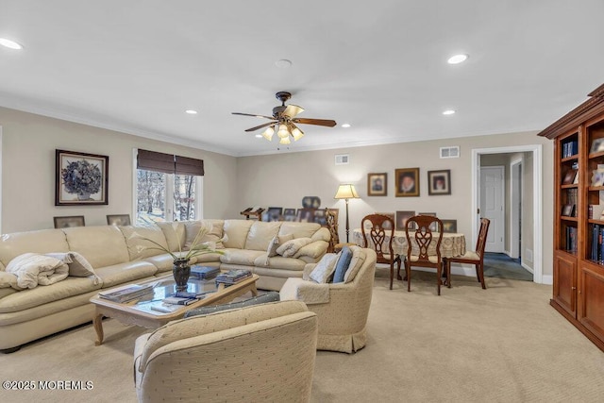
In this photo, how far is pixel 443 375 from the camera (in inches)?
83.9

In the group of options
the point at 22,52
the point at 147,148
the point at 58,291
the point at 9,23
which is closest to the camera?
the point at 9,23

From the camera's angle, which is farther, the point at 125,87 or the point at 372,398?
the point at 125,87

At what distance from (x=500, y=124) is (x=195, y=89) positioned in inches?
161

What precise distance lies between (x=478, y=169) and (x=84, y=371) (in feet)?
17.7

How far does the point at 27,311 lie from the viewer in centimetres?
247

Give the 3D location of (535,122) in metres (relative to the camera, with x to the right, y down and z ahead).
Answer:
(3.21, -1.09, 4.18)

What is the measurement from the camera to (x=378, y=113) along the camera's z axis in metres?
3.82

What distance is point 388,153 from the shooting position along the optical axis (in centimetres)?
538

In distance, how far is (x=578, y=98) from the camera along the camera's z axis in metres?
3.23

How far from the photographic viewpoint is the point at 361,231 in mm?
4488

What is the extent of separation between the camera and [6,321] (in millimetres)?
2369

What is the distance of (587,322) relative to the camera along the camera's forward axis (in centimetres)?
273

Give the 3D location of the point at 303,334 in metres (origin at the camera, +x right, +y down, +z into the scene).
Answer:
(0.01, 0.51, 1.17)

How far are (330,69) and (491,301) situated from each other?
3282mm

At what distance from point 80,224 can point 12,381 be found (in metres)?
2.29

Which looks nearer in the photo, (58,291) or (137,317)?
(137,317)

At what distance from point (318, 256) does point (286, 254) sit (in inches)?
17.3

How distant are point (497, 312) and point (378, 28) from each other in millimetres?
3141

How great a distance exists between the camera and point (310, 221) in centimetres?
590

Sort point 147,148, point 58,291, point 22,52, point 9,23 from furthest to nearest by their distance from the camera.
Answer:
point 147,148
point 58,291
point 22,52
point 9,23

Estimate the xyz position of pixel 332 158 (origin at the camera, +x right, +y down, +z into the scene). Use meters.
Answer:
(0.59, -0.83, 5.82)

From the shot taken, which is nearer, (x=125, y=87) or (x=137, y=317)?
(x=137, y=317)
